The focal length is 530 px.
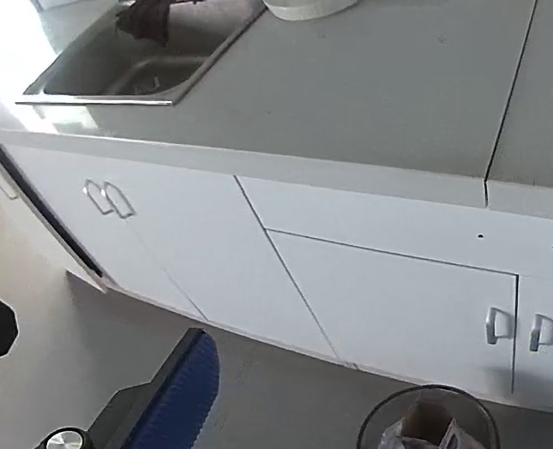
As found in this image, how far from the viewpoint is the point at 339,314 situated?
1009 millimetres

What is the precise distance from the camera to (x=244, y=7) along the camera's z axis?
1.073 metres

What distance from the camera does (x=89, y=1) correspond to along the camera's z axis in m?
1.480

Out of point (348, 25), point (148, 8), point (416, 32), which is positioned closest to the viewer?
point (416, 32)

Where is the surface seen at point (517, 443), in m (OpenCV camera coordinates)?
(0.497, 0.485, 0.990)

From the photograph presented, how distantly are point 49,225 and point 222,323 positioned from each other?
22.46 inches

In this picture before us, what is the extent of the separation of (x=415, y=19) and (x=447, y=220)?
340mm

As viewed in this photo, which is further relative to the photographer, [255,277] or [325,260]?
[255,277]

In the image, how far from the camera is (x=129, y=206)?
1.062m

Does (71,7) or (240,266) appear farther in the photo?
(71,7)

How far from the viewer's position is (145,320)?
1.596 metres

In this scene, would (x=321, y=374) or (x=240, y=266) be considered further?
(x=321, y=374)

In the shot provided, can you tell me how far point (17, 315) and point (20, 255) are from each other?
1.076 ft

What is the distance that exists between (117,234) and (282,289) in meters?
0.460

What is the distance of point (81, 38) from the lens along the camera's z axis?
1263 mm

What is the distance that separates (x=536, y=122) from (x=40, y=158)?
1.014 m

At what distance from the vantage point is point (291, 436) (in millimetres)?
1205

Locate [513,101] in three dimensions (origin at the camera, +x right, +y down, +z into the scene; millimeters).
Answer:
(278, -148, 572)

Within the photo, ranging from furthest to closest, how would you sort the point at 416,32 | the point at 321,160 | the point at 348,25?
the point at 348,25 > the point at 416,32 > the point at 321,160

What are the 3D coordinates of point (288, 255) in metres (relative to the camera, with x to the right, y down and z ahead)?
(0.020, 0.053, 0.901)

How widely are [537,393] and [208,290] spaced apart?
2.489ft

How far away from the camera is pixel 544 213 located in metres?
0.500

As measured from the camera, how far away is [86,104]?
37.48 inches
